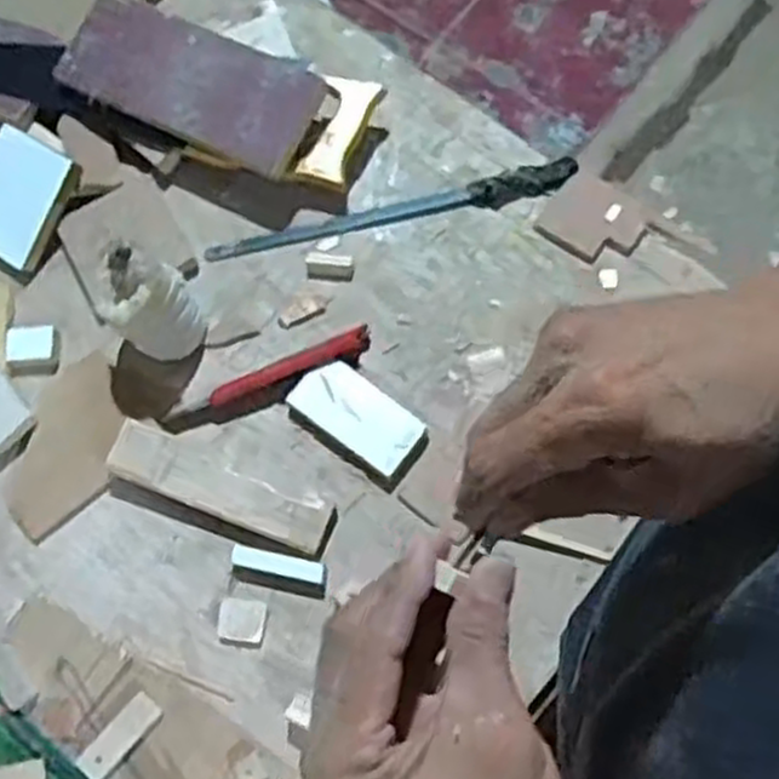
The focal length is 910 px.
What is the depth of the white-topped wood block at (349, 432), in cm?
71.1
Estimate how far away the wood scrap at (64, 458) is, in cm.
73.1
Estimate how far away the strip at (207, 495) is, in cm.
70.0
